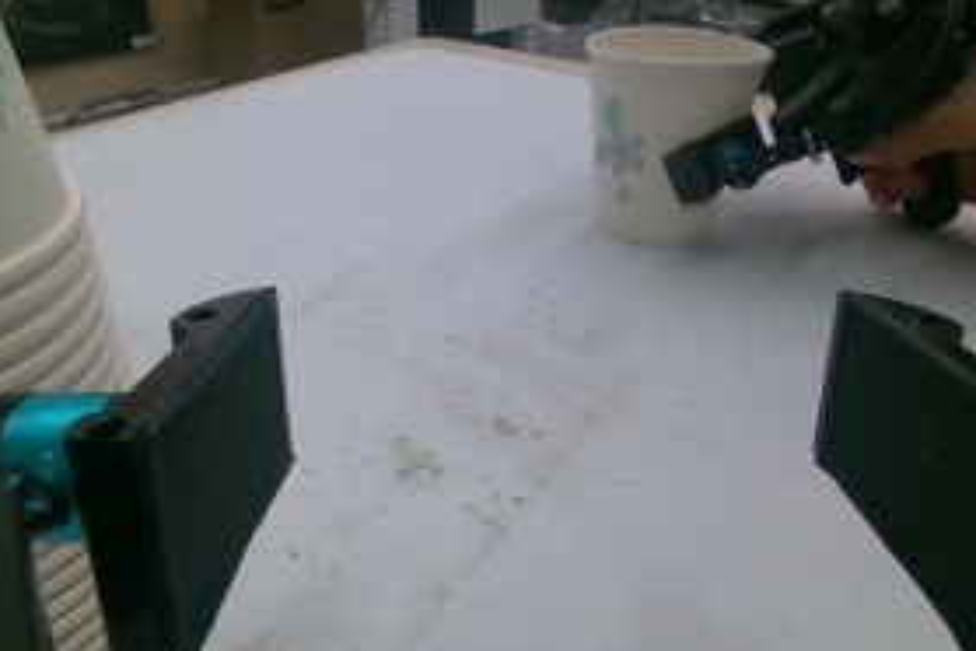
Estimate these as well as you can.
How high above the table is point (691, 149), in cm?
roughly 5 centimetres
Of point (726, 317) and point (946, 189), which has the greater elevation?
point (946, 189)
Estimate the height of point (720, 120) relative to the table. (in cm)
roughly 6 centimetres
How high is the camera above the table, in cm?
roughly 15 centimetres
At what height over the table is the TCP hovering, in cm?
roughly 8 centimetres
